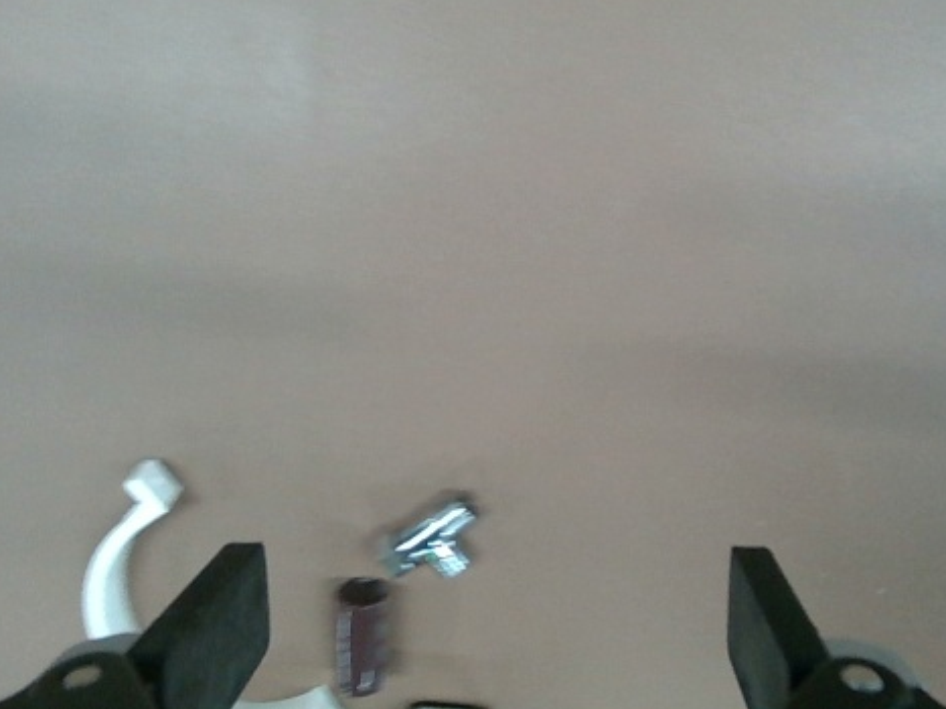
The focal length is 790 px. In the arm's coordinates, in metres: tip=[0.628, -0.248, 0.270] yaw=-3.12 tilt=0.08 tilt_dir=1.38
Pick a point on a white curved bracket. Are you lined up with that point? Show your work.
White curved bracket: pixel (120, 582)
Going straight down, the gripper lands at: (537, 323)
Error right in the image ≈ -0.255 m
Error up in the image ≈ -0.155 m
Image right, in the arm's axes = (cos(yaw), sin(yaw)) = (cos(-3.12), sin(-3.12)) = (-1.000, -0.022)
Image up, in the arm's axes = (-sin(yaw), cos(yaw)) = (0.022, -1.000)
Move = error right × image right + error up × image up = -0.255 × (-1.000, -0.022) + (-0.155) × (0.022, -1.000) = (0.252, 0.161) m
New position = tip + move = (0.628, -0.248) + (0.252, 0.161) = (0.880, -0.087) m
Distance to move = √(0.252² + 0.161²) = 0.299 m
Lined up (within 0.02 m)? 0.299 ≥ 0.02, so no
